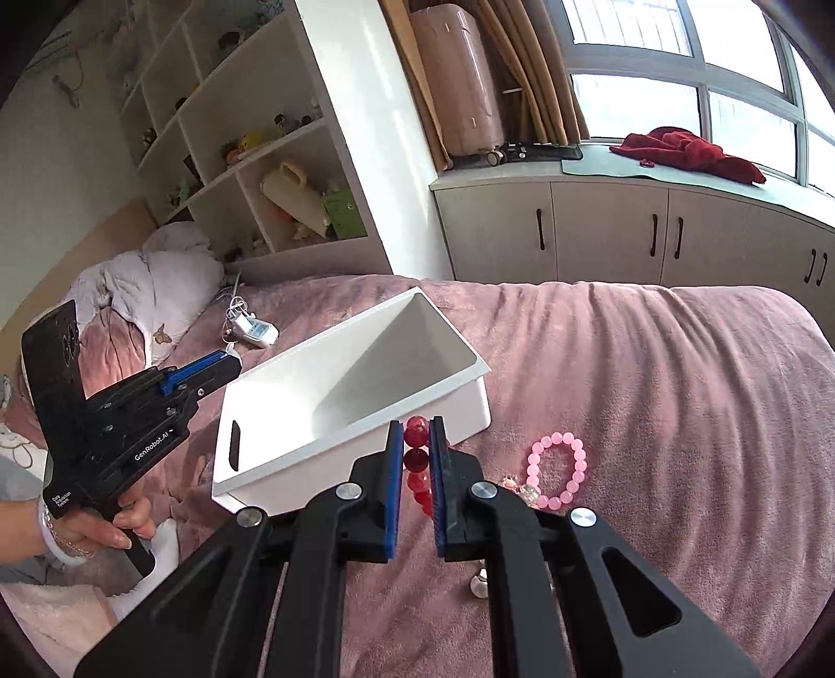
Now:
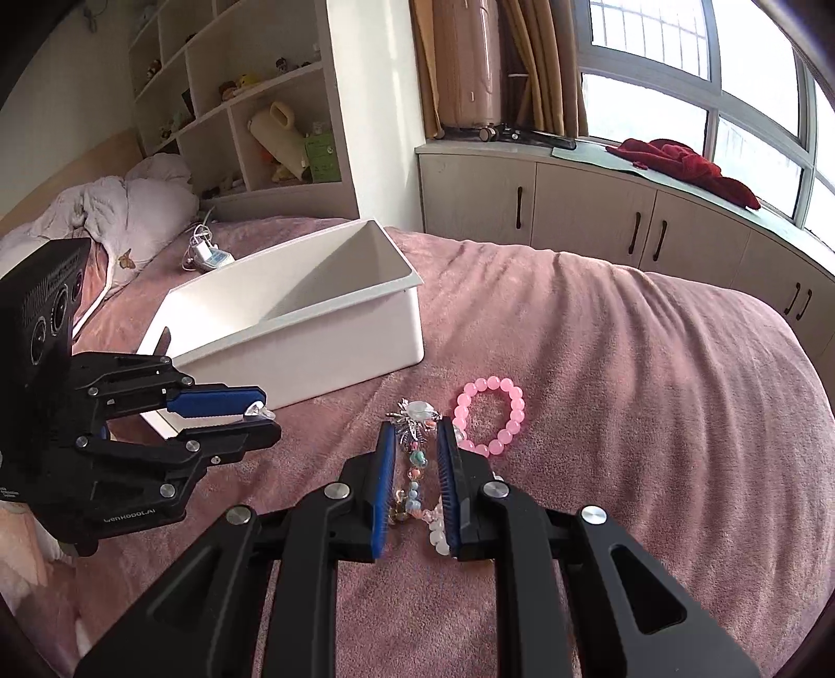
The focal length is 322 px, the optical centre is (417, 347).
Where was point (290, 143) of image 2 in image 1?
[308, 202]
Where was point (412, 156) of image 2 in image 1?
[428, 194]
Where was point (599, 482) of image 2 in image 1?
[654, 515]
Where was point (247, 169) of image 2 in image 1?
[267, 231]
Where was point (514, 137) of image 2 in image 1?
[522, 156]
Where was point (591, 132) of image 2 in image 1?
[592, 133]
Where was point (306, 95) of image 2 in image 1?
[313, 151]
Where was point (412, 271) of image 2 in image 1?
[476, 357]
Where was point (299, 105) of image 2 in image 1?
[308, 162]
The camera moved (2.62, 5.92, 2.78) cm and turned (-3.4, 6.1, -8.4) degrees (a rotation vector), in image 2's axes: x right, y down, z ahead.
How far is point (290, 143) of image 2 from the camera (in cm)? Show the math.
Match in image 1: (308, 202)
Lens distortion: too large to triangulate
Estimated depth ≈ 64.5 cm
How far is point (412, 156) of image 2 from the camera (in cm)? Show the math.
Match in image 1: (428, 194)
Lens distortion: too large to triangulate
Estimated depth ≈ 84.0 cm
